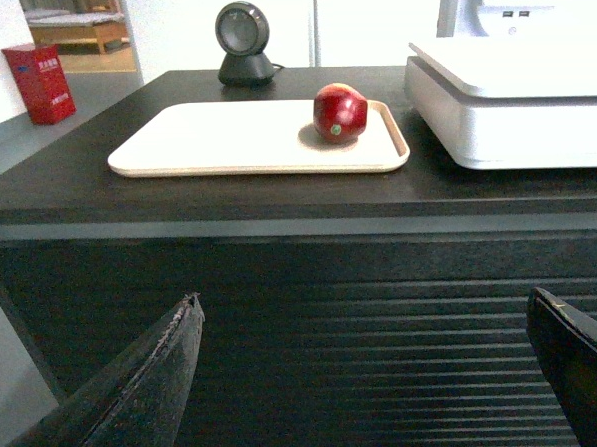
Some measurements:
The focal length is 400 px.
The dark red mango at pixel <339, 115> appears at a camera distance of 42.2 cm.
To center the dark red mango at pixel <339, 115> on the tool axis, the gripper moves 0.6 cm to the right and 5.4 cm down.
